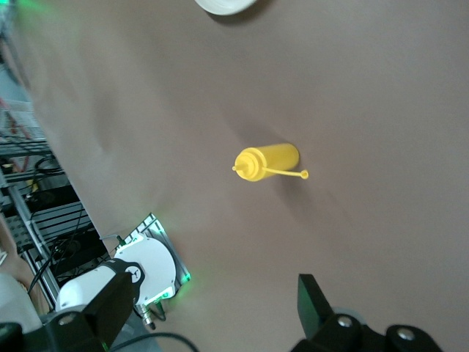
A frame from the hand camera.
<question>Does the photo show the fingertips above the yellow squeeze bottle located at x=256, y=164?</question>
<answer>no</answer>
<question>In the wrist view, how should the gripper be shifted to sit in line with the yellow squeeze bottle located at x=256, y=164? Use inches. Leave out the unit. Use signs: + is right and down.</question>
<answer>[+1.6, -2.0]</answer>
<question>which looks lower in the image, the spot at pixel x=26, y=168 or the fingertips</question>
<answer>the fingertips</answer>
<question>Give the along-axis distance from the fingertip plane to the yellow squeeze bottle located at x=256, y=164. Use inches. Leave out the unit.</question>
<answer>8.9</answer>
